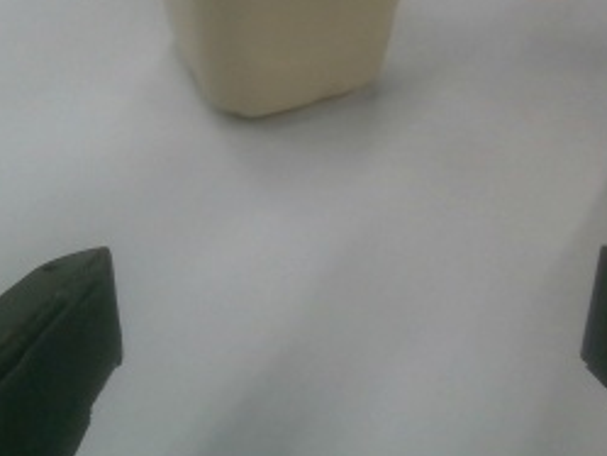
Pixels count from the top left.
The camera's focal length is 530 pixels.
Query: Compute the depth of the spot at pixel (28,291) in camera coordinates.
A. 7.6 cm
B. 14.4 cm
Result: A
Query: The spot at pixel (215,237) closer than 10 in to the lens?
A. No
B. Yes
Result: B
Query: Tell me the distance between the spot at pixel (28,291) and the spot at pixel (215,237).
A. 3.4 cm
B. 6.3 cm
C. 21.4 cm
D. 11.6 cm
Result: D
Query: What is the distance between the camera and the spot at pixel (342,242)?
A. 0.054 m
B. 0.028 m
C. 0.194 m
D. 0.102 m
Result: C
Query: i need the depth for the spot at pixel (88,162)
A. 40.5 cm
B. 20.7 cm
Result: B
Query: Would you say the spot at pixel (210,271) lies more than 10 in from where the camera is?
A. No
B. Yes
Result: A
